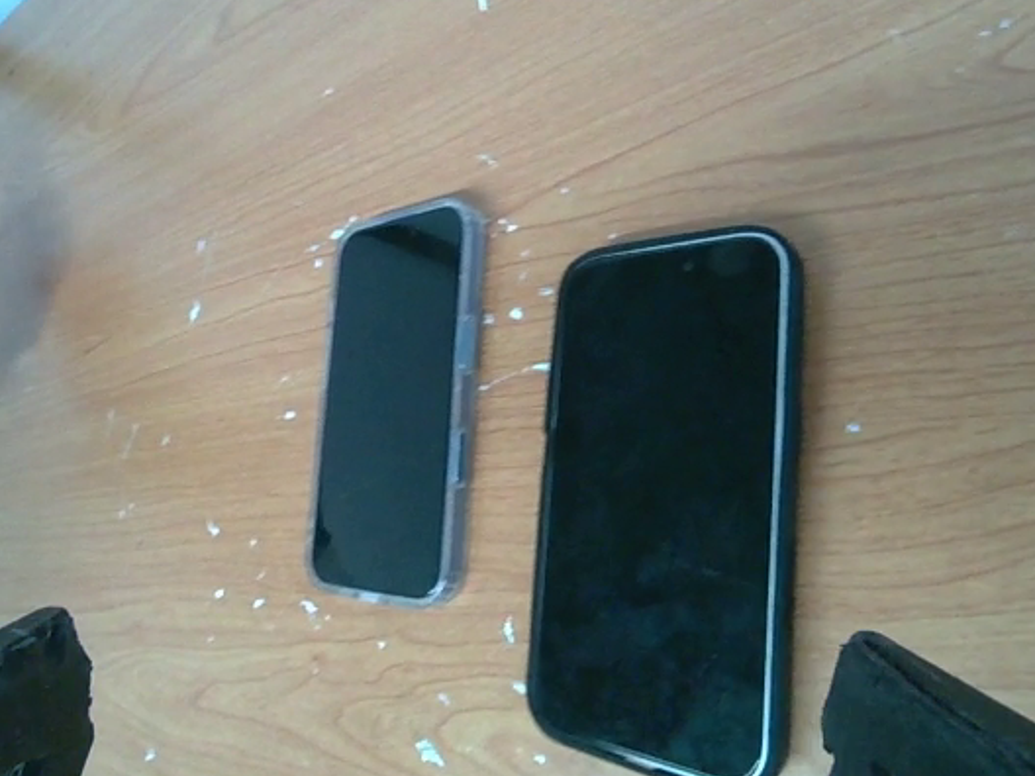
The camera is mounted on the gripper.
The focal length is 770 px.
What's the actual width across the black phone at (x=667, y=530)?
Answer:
7.4 cm
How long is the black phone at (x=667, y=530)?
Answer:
15.0 cm
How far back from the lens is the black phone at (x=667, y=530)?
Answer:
21.2 cm
